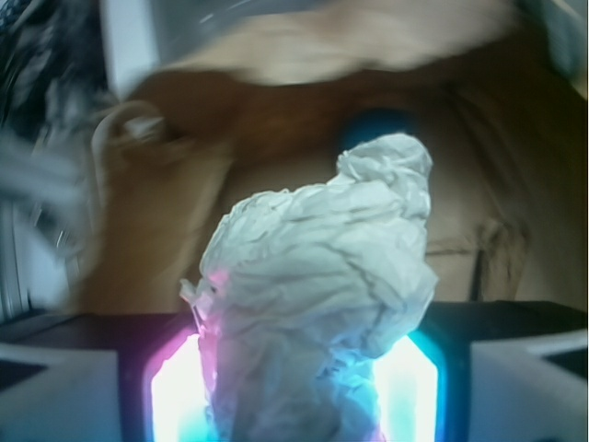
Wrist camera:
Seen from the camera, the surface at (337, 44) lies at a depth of 8.7 centimeters.
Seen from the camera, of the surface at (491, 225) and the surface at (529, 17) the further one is the surface at (491, 225).
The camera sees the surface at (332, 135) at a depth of 19.1 centimeters.
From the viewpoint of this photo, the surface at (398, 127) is 18.3 centimeters away.
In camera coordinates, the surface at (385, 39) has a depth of 8.6 centimeters.
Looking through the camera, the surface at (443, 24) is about 8.3 centimeters away.
